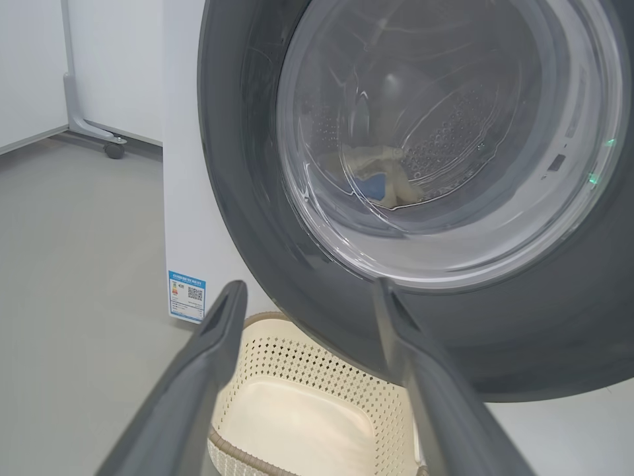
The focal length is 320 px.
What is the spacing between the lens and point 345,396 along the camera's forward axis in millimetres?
508

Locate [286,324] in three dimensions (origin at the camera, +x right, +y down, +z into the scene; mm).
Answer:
(-45, 131, 480)

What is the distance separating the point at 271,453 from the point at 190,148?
434 mm

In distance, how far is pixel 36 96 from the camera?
31.75 inches

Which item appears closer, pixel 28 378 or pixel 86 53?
pixel 28 378

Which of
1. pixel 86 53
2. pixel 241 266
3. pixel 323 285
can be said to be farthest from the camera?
pixel 86 53

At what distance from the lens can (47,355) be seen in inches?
18.41

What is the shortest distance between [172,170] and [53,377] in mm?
365

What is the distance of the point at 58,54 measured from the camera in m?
0.82

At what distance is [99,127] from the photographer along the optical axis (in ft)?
3.12

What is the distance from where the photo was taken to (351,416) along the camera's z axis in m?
0.50

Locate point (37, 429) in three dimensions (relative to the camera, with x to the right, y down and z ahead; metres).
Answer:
(-0.371, 0.253, 0.384)

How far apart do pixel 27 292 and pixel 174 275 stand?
316mm

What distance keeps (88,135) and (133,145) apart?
5.19 inches

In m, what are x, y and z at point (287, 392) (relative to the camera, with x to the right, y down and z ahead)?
(-0.049, 0.259, 0.525)

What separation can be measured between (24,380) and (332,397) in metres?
0.46

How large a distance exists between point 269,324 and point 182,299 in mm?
151

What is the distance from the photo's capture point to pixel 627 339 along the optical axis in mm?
204

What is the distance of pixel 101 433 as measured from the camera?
40.7 centimetres

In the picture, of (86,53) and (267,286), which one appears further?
(86,53)

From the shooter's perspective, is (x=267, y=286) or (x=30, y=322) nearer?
(x=267, y=286)

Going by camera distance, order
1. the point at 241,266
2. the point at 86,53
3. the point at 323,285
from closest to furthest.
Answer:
the point at 323,285, the point at 241,266, the point at 86,53

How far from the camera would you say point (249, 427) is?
1.531 ft
